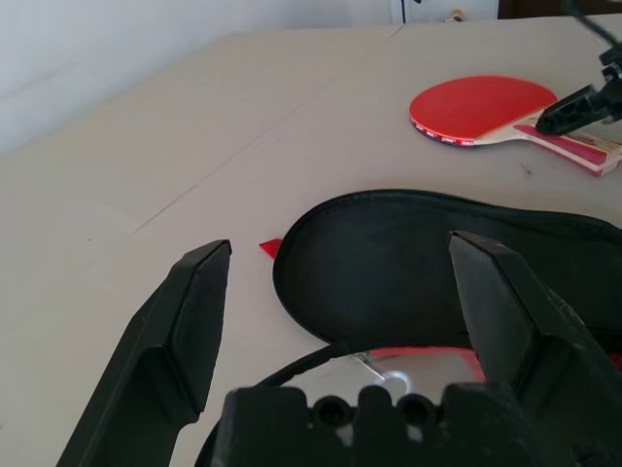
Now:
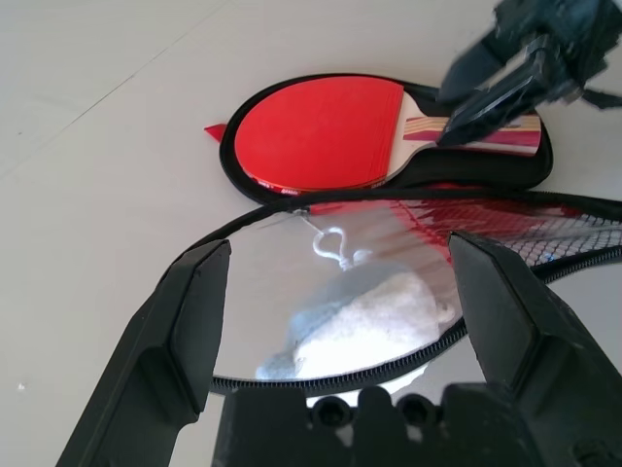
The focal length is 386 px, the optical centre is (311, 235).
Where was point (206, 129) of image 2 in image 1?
[261, 245]
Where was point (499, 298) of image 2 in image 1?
on the gripper
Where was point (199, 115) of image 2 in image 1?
[256, 228]
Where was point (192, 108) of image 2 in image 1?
[250, 221]
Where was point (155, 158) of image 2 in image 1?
hidden
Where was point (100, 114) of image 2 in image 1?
[161, 223]
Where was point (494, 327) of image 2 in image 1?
on the gripper
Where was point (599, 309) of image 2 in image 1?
out of view
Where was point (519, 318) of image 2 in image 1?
on the gripper
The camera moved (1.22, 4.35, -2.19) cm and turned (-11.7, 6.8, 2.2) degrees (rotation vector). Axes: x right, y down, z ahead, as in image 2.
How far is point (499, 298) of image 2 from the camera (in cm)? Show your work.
Match in image 1: it moves with the camera, so can't triangulate
Depth ≈ 8.7 cm
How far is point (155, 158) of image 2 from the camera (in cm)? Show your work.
Match in image 1: hidden, so can't triangulate
Depth ≈ 37.3 cm
